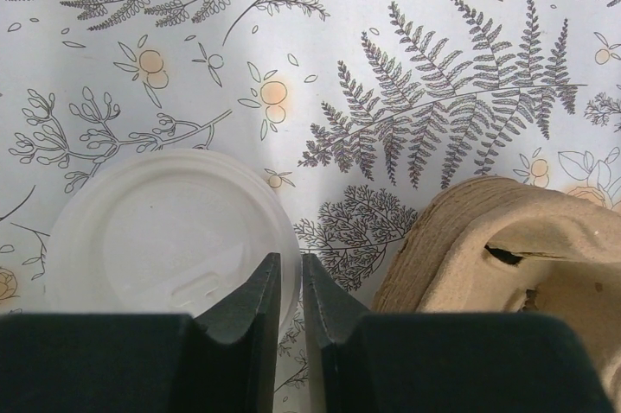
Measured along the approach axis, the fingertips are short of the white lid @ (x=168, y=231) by 2.6 cm.
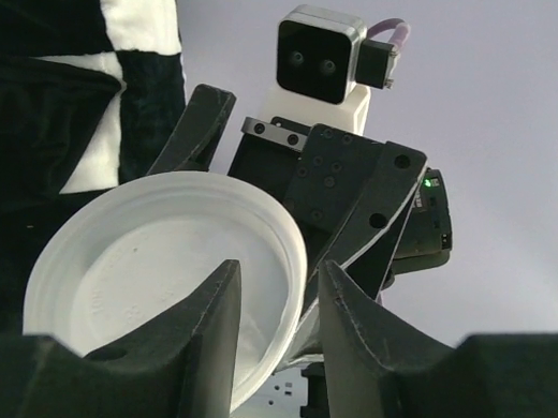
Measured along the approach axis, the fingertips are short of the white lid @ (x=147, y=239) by 1.8 cm.
